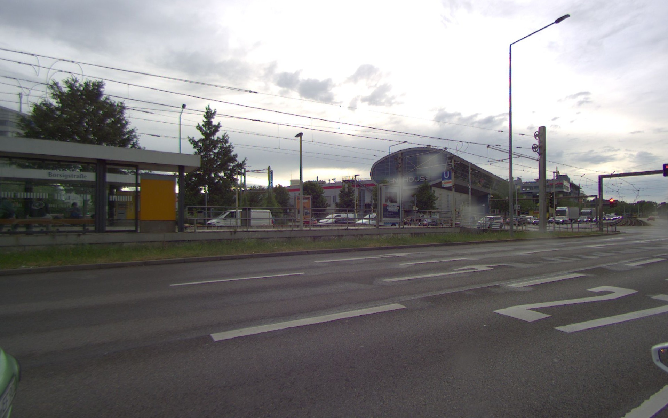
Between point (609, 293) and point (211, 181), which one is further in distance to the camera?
point (211, 181)

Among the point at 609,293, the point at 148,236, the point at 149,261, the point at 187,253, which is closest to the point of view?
the point at 609,293

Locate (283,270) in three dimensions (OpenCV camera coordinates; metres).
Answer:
(-1.33, 1.39, 8.51)

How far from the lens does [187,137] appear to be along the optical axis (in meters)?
34.8

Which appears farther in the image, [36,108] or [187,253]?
[36,108]

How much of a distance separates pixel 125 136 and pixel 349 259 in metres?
28.8

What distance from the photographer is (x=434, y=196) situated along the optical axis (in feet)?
248

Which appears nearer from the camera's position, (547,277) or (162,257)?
(547,277)

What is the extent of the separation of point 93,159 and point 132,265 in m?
4.87

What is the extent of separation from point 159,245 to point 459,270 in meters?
9.25

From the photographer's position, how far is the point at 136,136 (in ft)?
102

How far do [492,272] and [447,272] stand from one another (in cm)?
107

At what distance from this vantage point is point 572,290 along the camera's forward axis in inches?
259

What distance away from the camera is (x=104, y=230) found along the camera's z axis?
11.4 meters

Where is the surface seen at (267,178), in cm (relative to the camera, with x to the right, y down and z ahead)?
(-985, -449, 4841)

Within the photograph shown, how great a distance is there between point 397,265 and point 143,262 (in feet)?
22.3

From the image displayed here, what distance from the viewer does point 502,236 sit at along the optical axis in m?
18.5

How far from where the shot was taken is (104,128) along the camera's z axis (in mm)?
27771

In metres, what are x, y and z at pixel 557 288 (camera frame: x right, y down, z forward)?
(4.32, 1.44, 6.70)

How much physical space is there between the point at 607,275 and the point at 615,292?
1.94m

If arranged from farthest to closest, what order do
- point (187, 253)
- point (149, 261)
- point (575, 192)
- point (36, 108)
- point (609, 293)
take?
point (575, 192) → point (36, 108) → point (187, 253) → point (149, 261) → point (609, 293)

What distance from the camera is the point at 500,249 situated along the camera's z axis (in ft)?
42.9

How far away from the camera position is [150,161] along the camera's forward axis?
1202 cm
